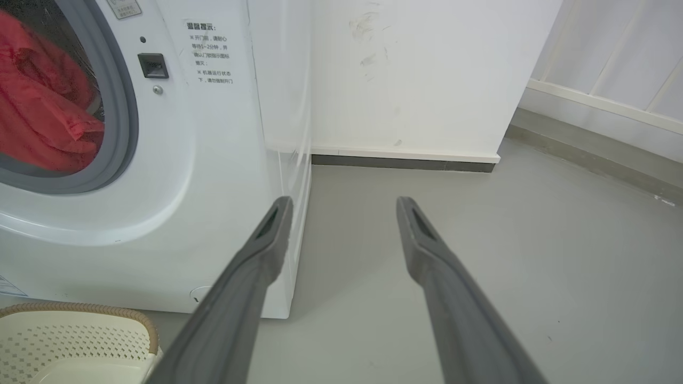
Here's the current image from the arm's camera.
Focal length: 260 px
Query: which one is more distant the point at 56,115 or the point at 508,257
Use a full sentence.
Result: Of the point at 56,115 and the point at 508,257, the one farther from the camera is the point at 508,257.
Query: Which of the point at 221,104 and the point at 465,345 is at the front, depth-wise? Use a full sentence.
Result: Out of the point at 221,104 and the point at 465,345, closest to the camera is the point at 465,345.
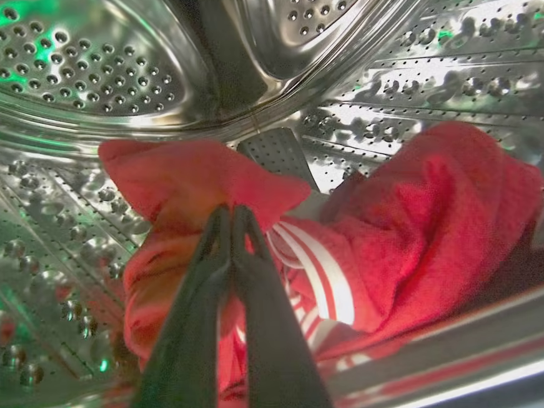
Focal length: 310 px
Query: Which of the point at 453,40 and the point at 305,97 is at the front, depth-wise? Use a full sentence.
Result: Out of the point at 453,40 and the point at 305,97, closest to the camera is the point at 453,40.
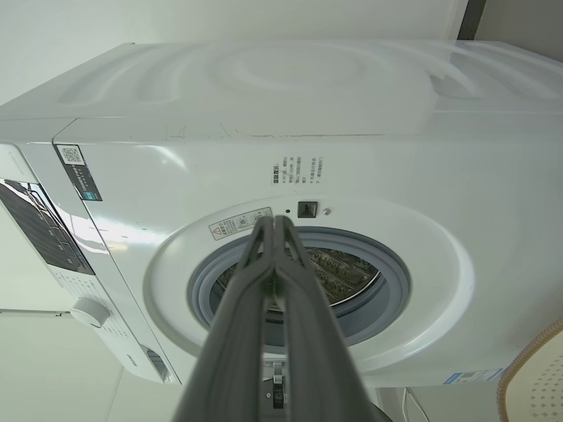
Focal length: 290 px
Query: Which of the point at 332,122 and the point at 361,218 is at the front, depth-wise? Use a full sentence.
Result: Out of the point at 332,122 and the point at 361,218, closest to the camera is the point at 332,122.
